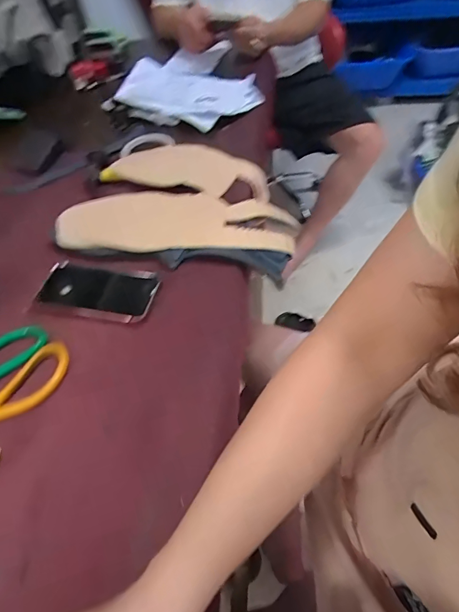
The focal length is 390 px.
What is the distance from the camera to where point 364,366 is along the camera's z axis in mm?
259

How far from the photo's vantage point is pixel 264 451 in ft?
0.826

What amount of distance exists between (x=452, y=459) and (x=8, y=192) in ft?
2.359

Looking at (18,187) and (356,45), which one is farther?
(356,45)

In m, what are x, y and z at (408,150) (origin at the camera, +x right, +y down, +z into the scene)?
(0.697, -0.608, 1.503)

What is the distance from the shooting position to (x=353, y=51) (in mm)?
2019

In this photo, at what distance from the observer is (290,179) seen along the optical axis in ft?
5.373

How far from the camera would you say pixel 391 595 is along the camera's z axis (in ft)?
1.123

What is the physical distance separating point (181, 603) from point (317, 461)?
115mm

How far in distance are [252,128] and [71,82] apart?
458 millimetres

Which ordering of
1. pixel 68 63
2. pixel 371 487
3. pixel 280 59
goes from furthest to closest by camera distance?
pixel 280 59
pixel 68 63
pixel 371 487

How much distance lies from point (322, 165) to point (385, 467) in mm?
1565

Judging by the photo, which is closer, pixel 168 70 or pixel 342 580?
pixel 342 580

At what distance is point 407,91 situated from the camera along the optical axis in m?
2.058

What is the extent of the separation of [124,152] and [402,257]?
23.53 inches

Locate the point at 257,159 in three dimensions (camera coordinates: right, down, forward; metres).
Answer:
(0.065, -0.347, 0.910)

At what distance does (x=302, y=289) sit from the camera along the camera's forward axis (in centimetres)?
136.6

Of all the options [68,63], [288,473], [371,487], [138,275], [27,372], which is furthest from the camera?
[68,63]

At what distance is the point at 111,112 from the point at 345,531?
84.1cm

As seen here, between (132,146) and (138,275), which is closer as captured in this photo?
(138,275)

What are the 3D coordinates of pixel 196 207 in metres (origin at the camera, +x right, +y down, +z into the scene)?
(-0.050, -0.151, 0.594)

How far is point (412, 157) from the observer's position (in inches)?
59.15

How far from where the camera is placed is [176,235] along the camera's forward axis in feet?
1.930
